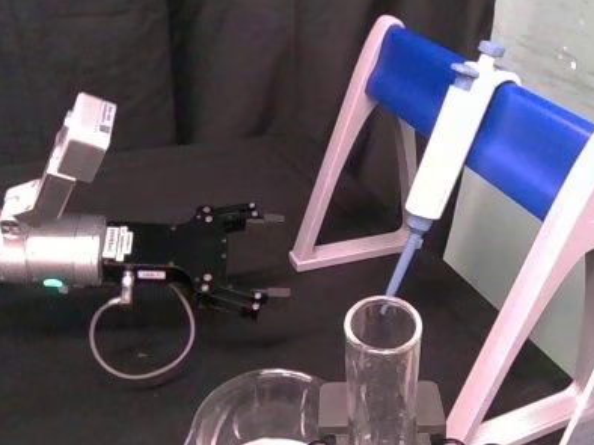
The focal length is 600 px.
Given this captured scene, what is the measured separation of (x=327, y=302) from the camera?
62.4cm

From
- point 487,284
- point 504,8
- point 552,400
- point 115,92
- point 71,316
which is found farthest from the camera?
point 487,284

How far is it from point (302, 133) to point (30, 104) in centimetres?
40.1

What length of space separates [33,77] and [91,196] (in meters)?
0.173

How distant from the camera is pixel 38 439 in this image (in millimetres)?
462

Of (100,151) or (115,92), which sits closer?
(100,151)

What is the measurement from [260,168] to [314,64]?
189 millimetres

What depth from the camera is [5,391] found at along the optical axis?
499 millimetres

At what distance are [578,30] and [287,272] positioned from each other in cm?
52.5

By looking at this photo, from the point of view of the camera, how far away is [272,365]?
540mm

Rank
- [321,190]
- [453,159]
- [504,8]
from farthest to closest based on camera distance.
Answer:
[504,8]
[321,190]
[453,159]

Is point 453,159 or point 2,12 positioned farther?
point 2,12

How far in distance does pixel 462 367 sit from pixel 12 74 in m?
0.653

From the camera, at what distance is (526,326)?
388mm

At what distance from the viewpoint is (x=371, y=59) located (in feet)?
1.825

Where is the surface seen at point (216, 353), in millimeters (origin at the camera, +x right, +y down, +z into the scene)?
(-73, 120, 548)

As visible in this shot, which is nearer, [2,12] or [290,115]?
[2,12]

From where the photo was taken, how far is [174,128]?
35.14 inches

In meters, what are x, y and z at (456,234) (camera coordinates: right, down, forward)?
(0.305, 0.023, 1.123)

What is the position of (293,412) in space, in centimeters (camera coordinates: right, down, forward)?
(-0.2, 12.4, 39.0)

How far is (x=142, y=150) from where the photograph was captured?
0.891 metres

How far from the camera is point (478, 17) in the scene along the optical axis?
868 millimetres

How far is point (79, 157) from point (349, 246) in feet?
1.247
